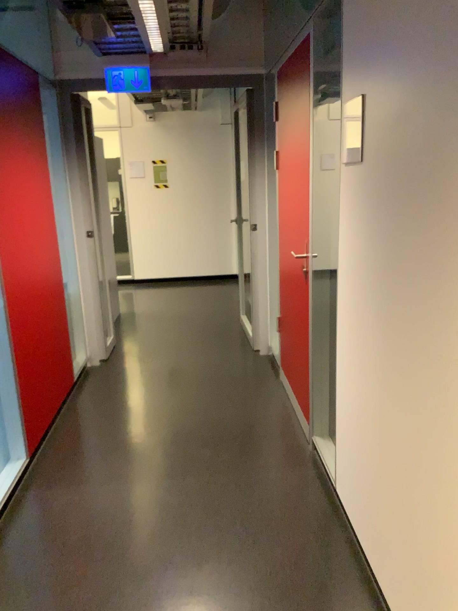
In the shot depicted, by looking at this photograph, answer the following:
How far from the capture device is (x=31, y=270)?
9.12ft

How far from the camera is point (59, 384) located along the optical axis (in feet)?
10.7

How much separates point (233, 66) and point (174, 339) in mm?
2370

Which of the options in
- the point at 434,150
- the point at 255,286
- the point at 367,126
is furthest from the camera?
the point at 255,286

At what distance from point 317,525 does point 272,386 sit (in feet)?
4.98

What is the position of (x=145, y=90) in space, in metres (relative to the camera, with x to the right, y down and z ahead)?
(-0.60, -1.52, 3.73)

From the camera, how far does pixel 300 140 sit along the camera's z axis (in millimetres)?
2516

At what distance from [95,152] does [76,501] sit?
2.73 metres

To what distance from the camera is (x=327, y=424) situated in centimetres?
258

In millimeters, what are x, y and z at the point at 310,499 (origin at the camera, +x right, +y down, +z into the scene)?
(376, 916, 2338)

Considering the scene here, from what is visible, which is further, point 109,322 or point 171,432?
point 109,322

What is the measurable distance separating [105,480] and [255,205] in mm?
2629

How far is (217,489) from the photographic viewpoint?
8.05 feet

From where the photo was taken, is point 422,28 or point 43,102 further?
point 43,102

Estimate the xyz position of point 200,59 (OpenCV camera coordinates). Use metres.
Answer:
(-0.20, -1.71, 3.65)

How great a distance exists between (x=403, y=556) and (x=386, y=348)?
1.99 feet

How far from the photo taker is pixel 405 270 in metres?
1.38

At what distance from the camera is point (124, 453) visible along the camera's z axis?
9.20 ft

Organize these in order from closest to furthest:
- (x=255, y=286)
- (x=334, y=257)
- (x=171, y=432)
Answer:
(x=334, y=257) → (x=171, y=432) → (x=255, y=286)

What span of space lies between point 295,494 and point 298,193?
149cm

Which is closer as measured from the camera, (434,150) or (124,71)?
(434,150)

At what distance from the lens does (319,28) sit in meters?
2.26

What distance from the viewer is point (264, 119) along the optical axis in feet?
12.8
